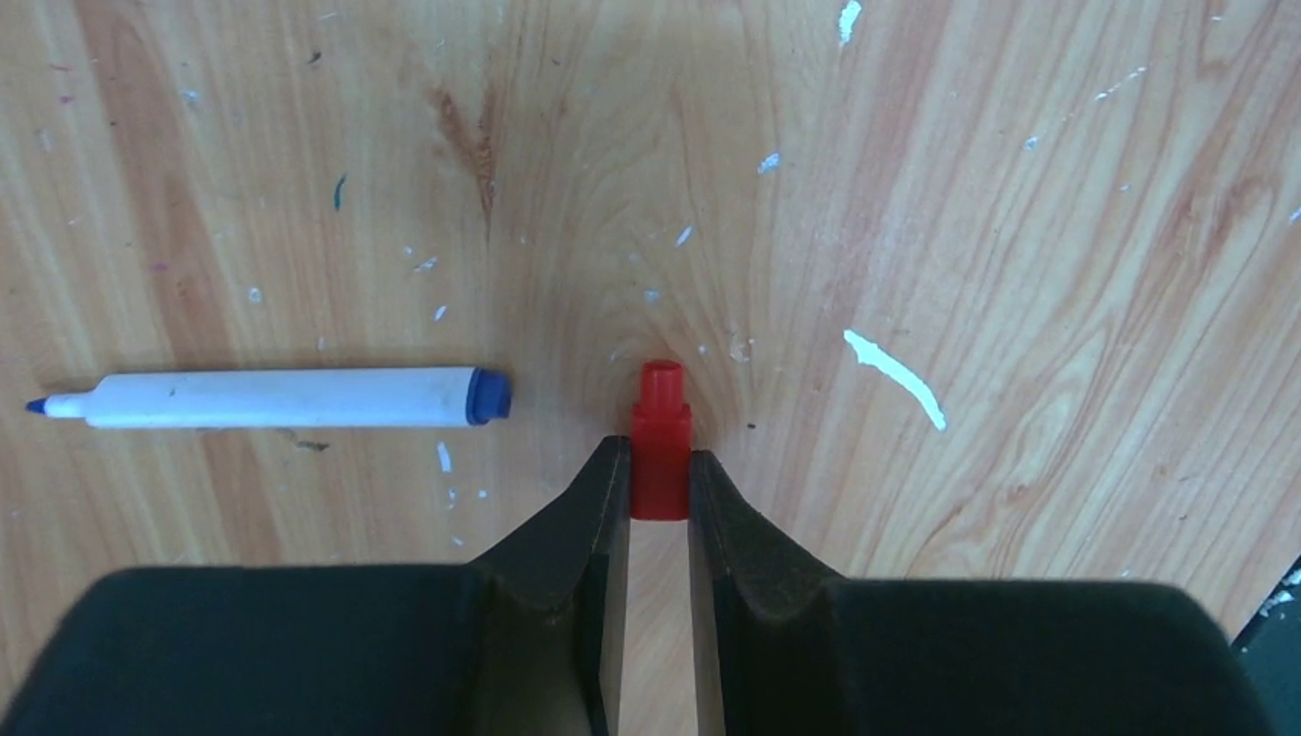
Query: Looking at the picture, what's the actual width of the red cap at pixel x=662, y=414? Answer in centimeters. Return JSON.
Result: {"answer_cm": 1.3}
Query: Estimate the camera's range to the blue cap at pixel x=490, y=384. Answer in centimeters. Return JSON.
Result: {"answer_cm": 14.3}
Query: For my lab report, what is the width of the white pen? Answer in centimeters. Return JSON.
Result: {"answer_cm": 1.2}
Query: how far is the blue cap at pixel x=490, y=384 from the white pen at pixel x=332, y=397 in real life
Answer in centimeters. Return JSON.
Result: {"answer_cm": 3.5}
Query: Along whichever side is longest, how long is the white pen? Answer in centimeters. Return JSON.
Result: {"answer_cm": 10.9}
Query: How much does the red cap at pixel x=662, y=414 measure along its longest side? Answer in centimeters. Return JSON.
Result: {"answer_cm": 3.5}
